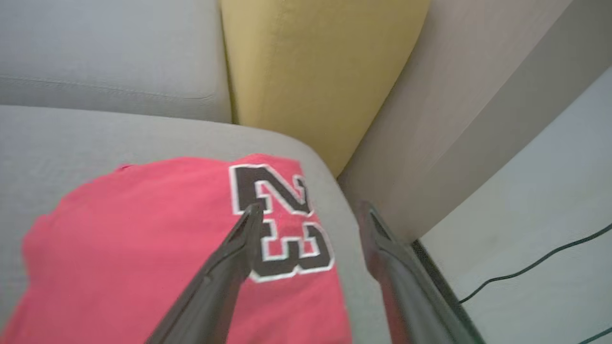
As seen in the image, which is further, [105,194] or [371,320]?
[371,320]

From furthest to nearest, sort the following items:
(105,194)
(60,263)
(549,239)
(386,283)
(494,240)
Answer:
(494,240)
(549,239)
(105,194)
(60,263)
(386,283)

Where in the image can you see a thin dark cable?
[536, 263]

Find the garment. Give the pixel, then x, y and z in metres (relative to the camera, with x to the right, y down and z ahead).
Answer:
[144, 248], at (-0.094, 0.033, 0.134)

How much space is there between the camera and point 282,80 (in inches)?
17.28

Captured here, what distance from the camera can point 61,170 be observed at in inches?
8.12

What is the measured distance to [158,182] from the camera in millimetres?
173

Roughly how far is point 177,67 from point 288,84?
0.228 metres

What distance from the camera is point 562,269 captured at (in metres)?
0.499

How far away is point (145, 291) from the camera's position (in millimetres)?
123

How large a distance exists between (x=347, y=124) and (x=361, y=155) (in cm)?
11.8

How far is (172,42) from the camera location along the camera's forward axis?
519 millimetres

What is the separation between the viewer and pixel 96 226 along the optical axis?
14.3 centimetres

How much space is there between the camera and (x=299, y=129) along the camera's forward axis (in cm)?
51.9

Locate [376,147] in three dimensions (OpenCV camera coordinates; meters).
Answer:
(0.174, -0.109, 0.588)

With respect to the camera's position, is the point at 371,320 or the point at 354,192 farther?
the point at 354,192

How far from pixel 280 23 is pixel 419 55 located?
278mm

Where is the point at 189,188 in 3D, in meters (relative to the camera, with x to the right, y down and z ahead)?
(-0.085, -0.002, 0.169)

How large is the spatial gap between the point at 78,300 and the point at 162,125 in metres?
0.249
